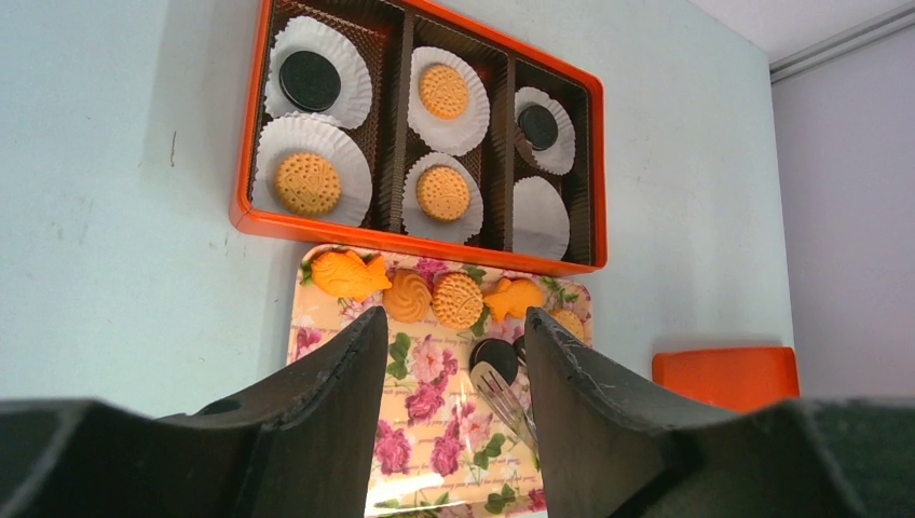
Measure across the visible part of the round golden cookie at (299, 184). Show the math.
True size ≈ 4.7 cm
Edges: (274, 184), (339, 184)
Size in the image = 339 - 274 = 65 px
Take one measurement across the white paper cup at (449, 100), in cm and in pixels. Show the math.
True size ≈ 9.3 cm
Edges: (446, 153), (452, 52)
Size in the image = sqrt((452 - 446)^2 + (153 - 52)^2) = 101 px
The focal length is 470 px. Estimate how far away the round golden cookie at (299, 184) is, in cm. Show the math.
Distance = focal length * true size / size in the image = 470 * 4.7 / 65 = 34.0 cm
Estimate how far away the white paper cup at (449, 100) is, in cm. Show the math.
Distance = focal length * true size / size in the image = 470 * 9.3 / 101 = 43.3 cm
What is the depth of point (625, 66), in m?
0.58
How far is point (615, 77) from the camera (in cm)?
57.2
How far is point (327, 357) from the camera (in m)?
0.10
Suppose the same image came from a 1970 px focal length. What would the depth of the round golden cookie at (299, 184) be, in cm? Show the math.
Distance = focal length * true size / size in the image = 1970 * 4.7 / 65 = 142.4 cm
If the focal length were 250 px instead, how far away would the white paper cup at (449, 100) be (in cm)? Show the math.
Distance = focal length * true size / size in the image = 250 * 9.3 / 101 = 23.0 cm
